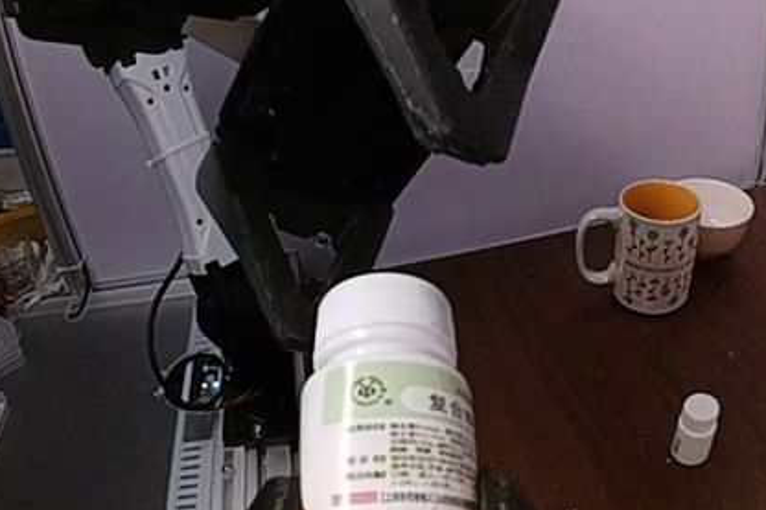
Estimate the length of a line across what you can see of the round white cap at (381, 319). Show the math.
True span ≈ 2.4 cm
Edges: (318, 321), (452, 317)
Apparent span = √((452 − 318)² + (321 − 317)²) = 134 px
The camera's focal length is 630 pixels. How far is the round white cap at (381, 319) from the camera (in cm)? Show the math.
Depth = focal length × true span ÷ apparent span = 630 × 2.4 ÷ 134 = 11.3 cm
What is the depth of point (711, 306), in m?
0.601
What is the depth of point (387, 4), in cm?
12.5
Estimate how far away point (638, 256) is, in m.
0.579
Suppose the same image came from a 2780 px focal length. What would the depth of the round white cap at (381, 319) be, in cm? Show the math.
Depth = focal length × true span ÷ apparent span = 2780 × 2.4 ÷ 134 = 49.8 cm
